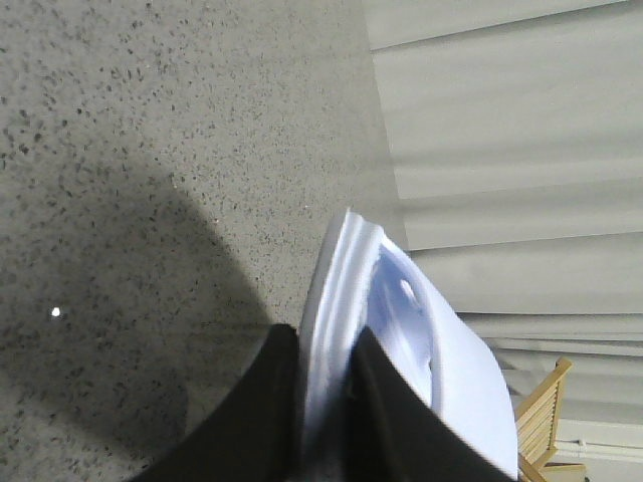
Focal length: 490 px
Operator: Depth estimate for the point @ (548, 412), please. No need to be exact.
Robot: about 104 cm
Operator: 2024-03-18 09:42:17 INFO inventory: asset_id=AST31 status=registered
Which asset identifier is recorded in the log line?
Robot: AST31
Operator: What's the as-the-crow-flies distance from the spot at pixel (60, 406) to the point @ (548, 412)? No need to be exact.
Robot: about 110 cm
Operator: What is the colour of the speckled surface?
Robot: Grey
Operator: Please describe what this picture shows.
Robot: A pale, curved object is seen close up beside a speckled surface, with light panel-like shapes in the background and a small brown item at the lower right.
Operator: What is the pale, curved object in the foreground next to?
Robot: The speckled surface
